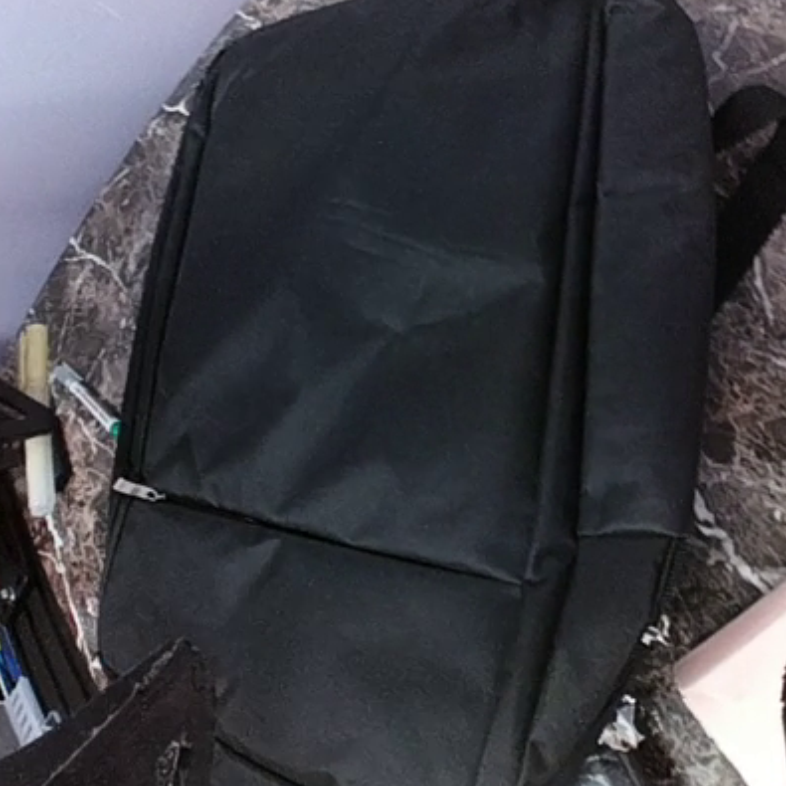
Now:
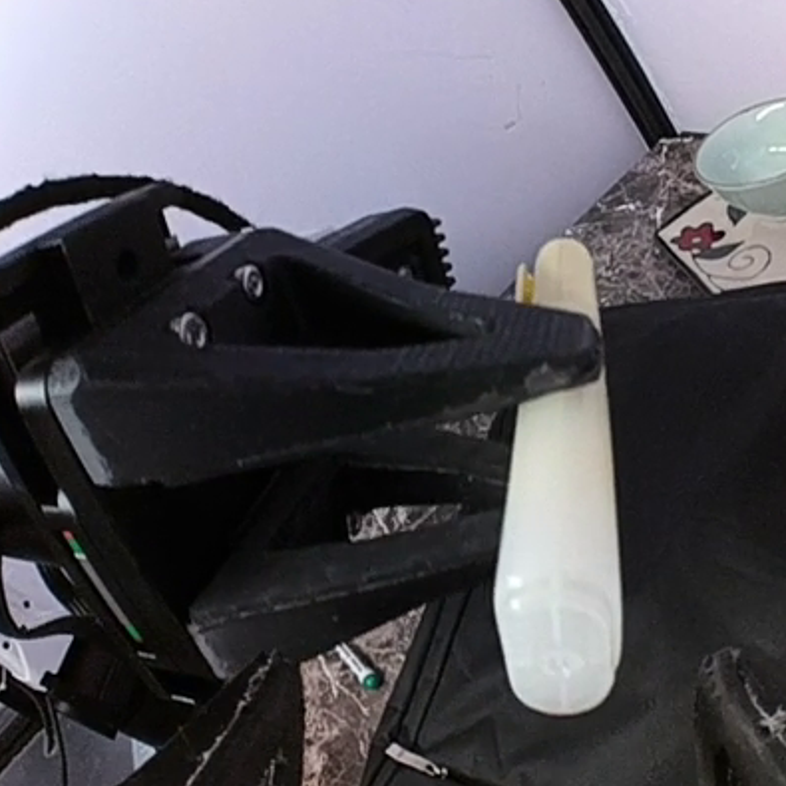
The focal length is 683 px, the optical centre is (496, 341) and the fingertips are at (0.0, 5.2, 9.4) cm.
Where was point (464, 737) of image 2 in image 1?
[171, 458]
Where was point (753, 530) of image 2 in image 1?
[378, 210]
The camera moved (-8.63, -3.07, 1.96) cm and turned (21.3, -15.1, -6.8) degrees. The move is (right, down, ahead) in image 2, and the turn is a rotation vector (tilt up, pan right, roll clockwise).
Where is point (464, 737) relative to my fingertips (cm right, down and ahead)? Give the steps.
Match in image 1: (171, 458)
Lens distortion: too large to triangulate
Estimated depth: about 31.2 cm
Right of the camera: about -1.7 cm
Down from the camera: about 20.4 cm
From the fingertips = (right, down, depth) - fingertips = (-1.7, 20.4, 31.2) - (0.0, 5.2, 9.4) = (-1.7, 15.2, 21.8) cm
Between the fingers? no
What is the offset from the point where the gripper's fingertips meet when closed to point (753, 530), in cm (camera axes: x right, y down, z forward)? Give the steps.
Match in image 1: (378, 210)
Lens distortion: too large to triangulate
Estimated depth: about 28.9 cm
Right of the camera: about 11.7 cm
Down from the camera: about 8.6 cm
From the fingertips = (right, down, depth) - fingertips = (11.7, 8.6, 28.9) - (0.0, 5.2, 9.4) = (11.7, 3.4, 19.5) cm
Between the fingers? no
